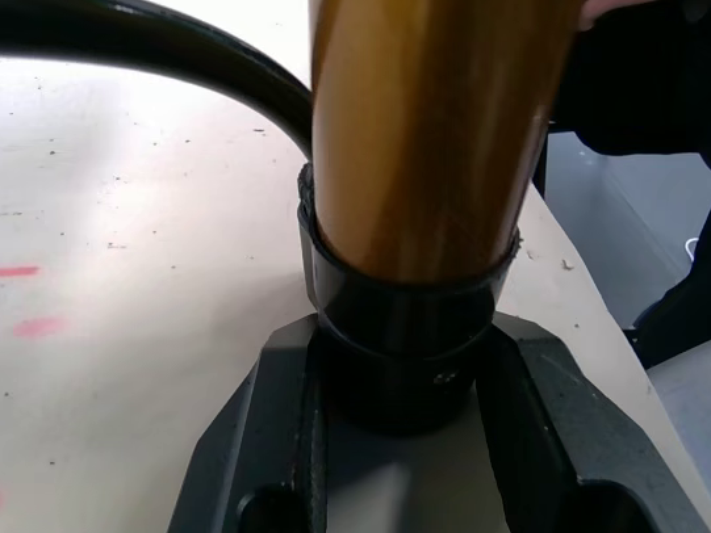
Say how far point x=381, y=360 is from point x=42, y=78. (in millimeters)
162mm
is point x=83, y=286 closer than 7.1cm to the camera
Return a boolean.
false
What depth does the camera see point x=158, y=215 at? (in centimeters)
12.5cm
